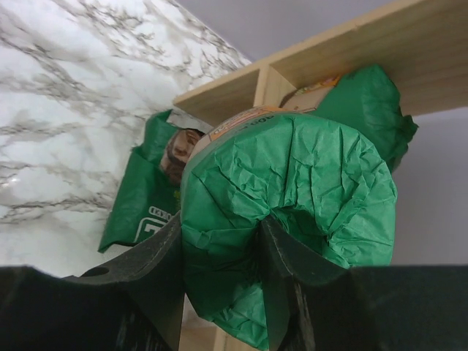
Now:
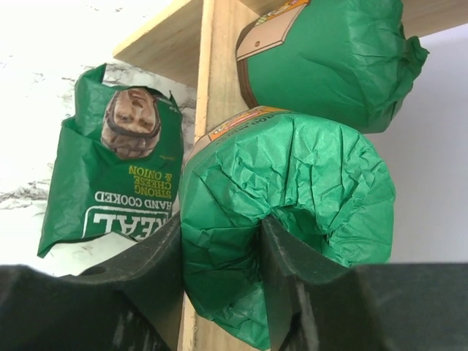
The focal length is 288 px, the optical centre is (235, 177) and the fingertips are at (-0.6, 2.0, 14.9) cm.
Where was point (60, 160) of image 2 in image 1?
[127, 177]
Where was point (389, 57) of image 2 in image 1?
[390, 127]
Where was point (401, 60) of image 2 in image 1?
[398, 129]
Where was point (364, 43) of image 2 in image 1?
[373, 116]
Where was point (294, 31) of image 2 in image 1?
[324, 103]
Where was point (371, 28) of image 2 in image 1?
[378, 107]
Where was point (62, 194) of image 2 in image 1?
[124, 204]
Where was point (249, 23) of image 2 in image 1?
[289, 93]
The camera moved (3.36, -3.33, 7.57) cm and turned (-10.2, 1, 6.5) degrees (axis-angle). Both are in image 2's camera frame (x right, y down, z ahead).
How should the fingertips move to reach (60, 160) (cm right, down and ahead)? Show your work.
Match in image 1: (127, 177)
Lens distortion: small
Without the rotation = (127, 177) rotated by (10.2, -1, -6.5) degrees = (118, 138)
Shift in x = 118 - 60 = 58 px
Pixels from centre = 118 - 235 = -117 px
Depth = (focal length × move right - pixels from centre × move ahead) / shift = (288 × 3.36 - (-117) × 7.57) / 58 = (967.68 - (-885.69)) / 58 = 1853.37 / 58 = 32.0 cm
Right of the camera ≈ -19.8 cm
Down from the camera ≈ -1.9 cm
From the fingertips = (right, down, depth) - fingertips = (-19.8, -1.9, 32.0) - (-0.6, 2.0, 14.9) = (-19.2, -3.9, 17.1) cm
Between the fingers? no
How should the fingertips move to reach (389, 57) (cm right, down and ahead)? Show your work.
Match in image 1: (390, 127)
Lens distortion: small
Without the rotation = (390, 127) rotated by (10.2, -1, -6.5) degrees = (382, 55)
Shift in x = 382 - 389 = -7 px, too small to triangulate
Depth by eye ≈ 18.8 cm
Right of the camera ≈ 10.2 cm
Down from the camera ≈ -7.9 cm
From the fingertips = (right, down, depth) - fingertips = (10.2, -7.9, 18.8) - (-0.6, 2.0, 14.9) = (10.8, -9.9, 3.9) cm
Between the fingers? no
